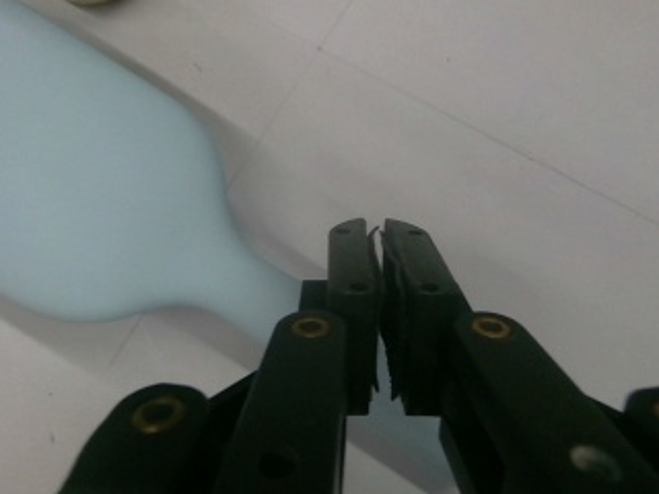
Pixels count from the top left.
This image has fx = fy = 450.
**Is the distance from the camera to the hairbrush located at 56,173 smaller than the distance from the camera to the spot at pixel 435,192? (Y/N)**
Y.

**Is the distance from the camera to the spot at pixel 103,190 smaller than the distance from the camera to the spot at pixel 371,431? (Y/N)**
Y.

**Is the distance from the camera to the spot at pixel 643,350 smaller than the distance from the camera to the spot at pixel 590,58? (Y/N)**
Y.

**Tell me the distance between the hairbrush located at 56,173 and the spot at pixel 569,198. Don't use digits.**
Sixteen centimetres.

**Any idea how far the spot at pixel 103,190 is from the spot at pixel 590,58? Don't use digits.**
Eighteen centimetres.

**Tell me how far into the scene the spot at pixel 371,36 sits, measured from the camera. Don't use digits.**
Seventeen centimetres.

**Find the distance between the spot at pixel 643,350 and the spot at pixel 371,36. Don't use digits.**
Fifteen centimetres.

